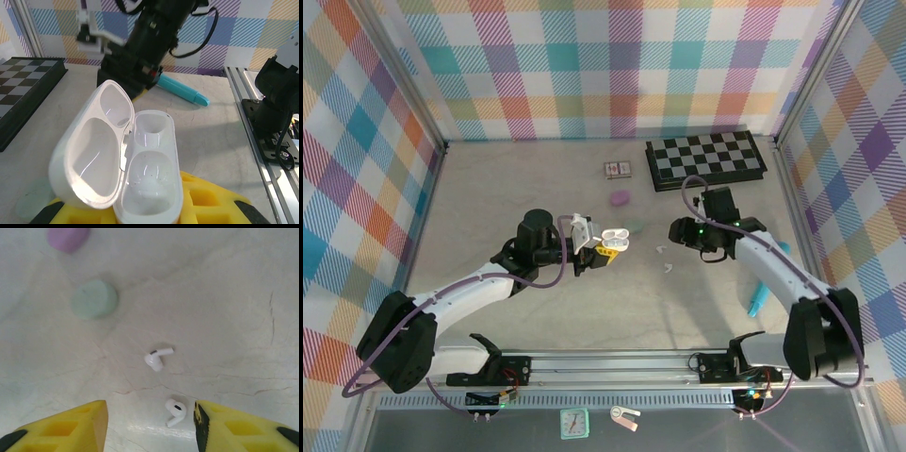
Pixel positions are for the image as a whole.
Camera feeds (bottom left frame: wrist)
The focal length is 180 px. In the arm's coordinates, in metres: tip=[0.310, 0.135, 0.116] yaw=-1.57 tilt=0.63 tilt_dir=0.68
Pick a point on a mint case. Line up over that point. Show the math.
Mint case: pixel (94, 298)
Spot straight below the gripper: (193, 375)
Error right in the image ~ -0.104 m
Error up in the image ~ 0.086 m
Image right, in the arm's axes = (cos(yaw), sin(yaw)) = (cos(-1.57), sin(-1.57)) = (0.001, -1.000)
Image up, in the arm's axes = (-sin(yaw), cos(yaw)) = (1.000, 0.001)
Move = error right * image right + error up * image up = -0.104 * (0.001, -1.000) + 0.086 * (1.000, 0.001) = (0.086, 0.104) m
Goal = tip + move = (0.310, 0.135) + (0.086, 0.104) = (0.396, 0.239) m
Distance to move = sqrt(0.086**2 + 0.104**2) = 0.135 m
Lined up before the move (within 0.02 m)? 0.135 >= 0.02, so no
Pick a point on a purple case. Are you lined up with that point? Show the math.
Purple case: pixel (68, 237)
Spot straight below the gripper: (193, 375)
Error right in the image ~ -0.147 m
Error up in the image ~ 0.170 m
Image right, in the arm's axes = (cos(yaw), sin(yaw)) = (cos(-1.57), sin(-1.57)) = (0.001, -1.000)
Image up, in the arm's axes = (-sin(yaw), cos(yaw)) = (1.000, 0.001)
Move = error right * image right + error up * image up = -0.147 * (0.001, -1.000) + 0.170 * (1.000, 0.001) = (0.170, 0.147) m
Goal = tip + move = (0.310, 0.135) + (0.170, 0.147) = (0.480, 0.282) m
Distance to move = sqrt(0.170**2 + 0.147**2) = 0.225 m
Lined up (within 0.02 m)? 0.225 >= 0.02, so no
